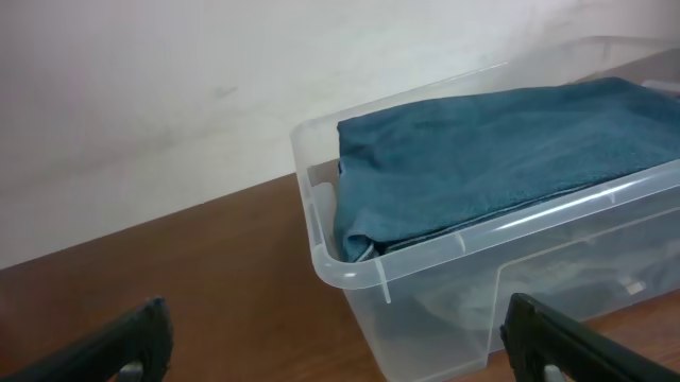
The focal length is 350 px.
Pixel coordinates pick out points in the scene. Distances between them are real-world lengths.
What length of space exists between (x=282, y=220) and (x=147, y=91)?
0.283 metres

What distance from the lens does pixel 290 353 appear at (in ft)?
0.974

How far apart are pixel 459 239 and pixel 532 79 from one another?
1.136ft

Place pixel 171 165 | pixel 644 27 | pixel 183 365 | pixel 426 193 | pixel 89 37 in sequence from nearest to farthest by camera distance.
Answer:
1. pixel 426 193
2. pixel 183 365
3. pixel 89 37
4. pixel 171 165
5. pixel 644 27

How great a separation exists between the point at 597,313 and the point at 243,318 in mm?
304

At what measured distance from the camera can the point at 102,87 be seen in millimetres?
501

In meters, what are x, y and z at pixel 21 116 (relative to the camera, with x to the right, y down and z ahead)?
(-0.462, -0.110, 0.494)

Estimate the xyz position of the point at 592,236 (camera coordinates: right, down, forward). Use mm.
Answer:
(144, 25, 196)

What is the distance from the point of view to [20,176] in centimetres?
52.6

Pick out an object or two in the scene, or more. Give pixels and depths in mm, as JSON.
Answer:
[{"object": "cloth", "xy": [499, 150], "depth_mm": 291}]

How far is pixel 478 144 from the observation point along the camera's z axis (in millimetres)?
315

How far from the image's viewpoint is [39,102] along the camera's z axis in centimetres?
49.2

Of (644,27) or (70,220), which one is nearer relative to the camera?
(70,220)

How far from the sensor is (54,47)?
18.47 inches

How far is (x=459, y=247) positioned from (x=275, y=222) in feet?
1.176

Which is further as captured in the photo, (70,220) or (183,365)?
(70,220)

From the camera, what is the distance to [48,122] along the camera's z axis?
19.84 inches

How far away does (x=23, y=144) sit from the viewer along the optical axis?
50.9 cm
